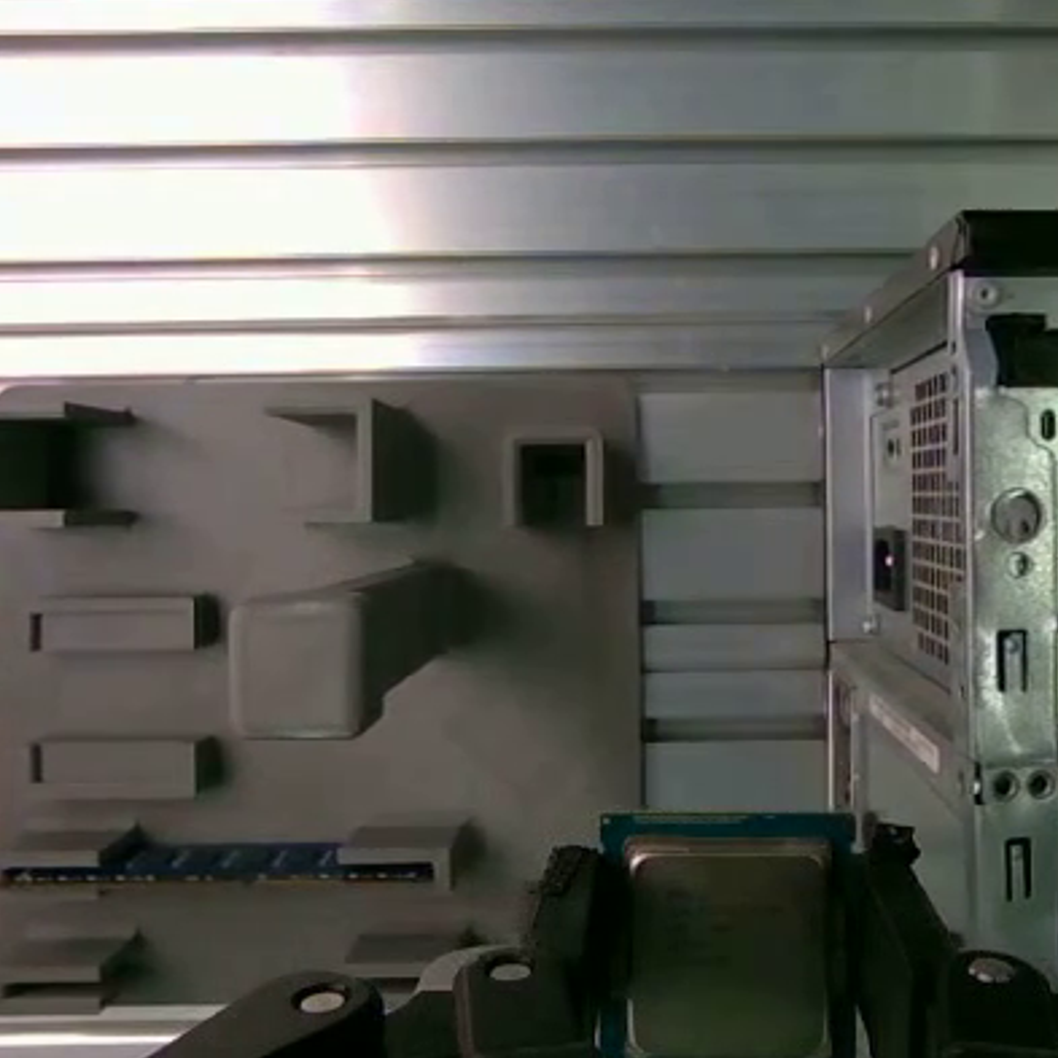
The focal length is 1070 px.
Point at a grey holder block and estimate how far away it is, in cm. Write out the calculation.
Pixel: (319, 655)
Endpoints: (328, 588), (360, 733)
Span in the image = √((360 - 328)² + (733 - 588)²) = 148 px
Physical span ≈ 3.1 cm
Depth = focal length × physical span / span in the image = 1070 × 3.1 / 148 = 22.4 cm
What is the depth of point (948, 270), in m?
0.207
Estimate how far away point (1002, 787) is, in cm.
19.5
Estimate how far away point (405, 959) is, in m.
0.336
